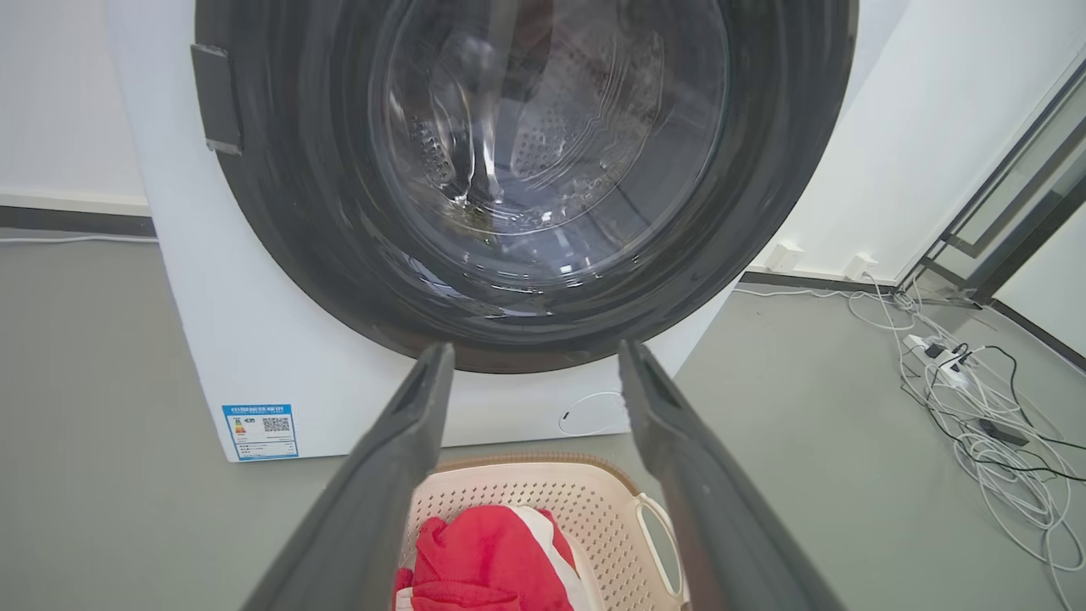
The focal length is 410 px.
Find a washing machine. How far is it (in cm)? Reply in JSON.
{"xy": [495, 176], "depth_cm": 37.6}
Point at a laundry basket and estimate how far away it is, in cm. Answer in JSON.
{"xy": [571, 484], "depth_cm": 48.7}
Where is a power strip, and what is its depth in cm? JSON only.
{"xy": [944, 361], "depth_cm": 103.8}
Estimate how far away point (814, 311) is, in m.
1.153
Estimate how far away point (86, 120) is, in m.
0.716
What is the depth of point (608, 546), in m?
0.455
